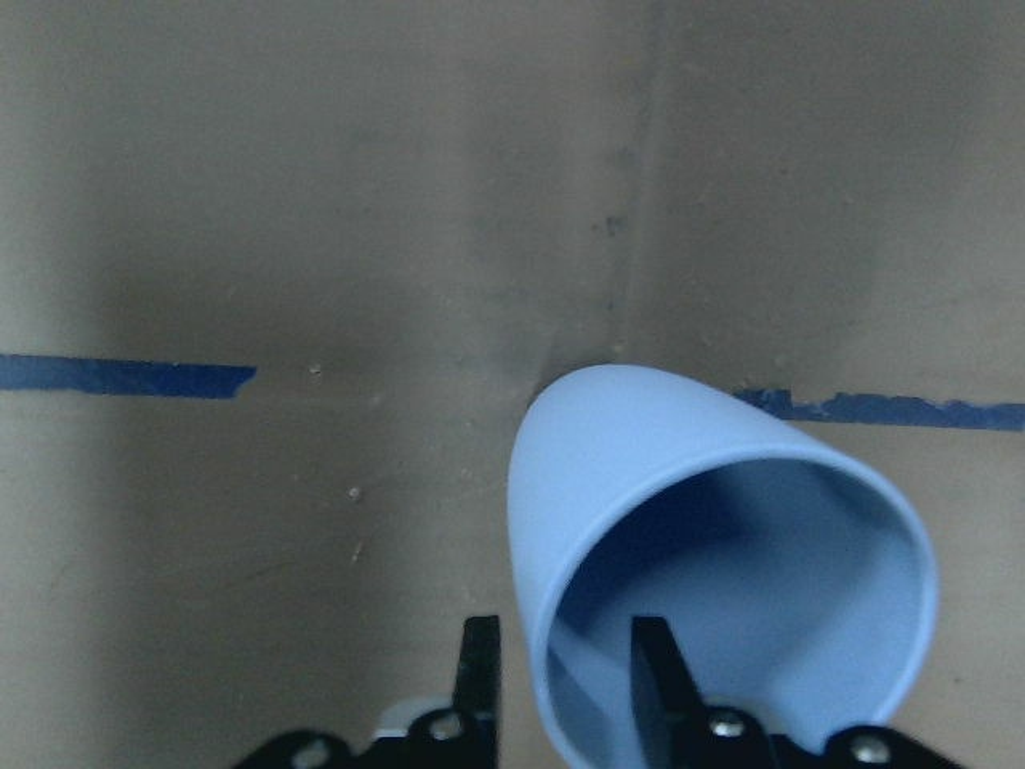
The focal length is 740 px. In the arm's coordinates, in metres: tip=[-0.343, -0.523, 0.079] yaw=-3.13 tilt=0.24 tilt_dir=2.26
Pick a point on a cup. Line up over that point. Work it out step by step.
Cup: pixel (803, 567)
Spot straight below the gripper: (574, 653)
Gap right in the picture ≈ 0.059 m
Gap up in the picture ≈ 0.008 m
Picture right, in the arm's axes = (cos(yaw), sin(yaw)) = (cos(-3.13), sin(-3.13)) = (-1.000, -0.012)
Picture up, in the arm's axes = (-sin(yaw), cos(yaw)) = (0.012, -1.000)
Move = gap right · picture right + gap up · picture up = 0.059 · (-1.000, -0.012) + 0.008 · (0.012, -1.000) = (-0.059, -0.009) m
Target = tip + move = (-0.343, -0.523) + (-0.059, -0.009) = (-0.402, -0.532) m
Distance to move = √((-0.059)² + (-0.009)²) = 0.060 m
Lined up already (within 0.02 m)? 0.060 ≥ 0.02, so no
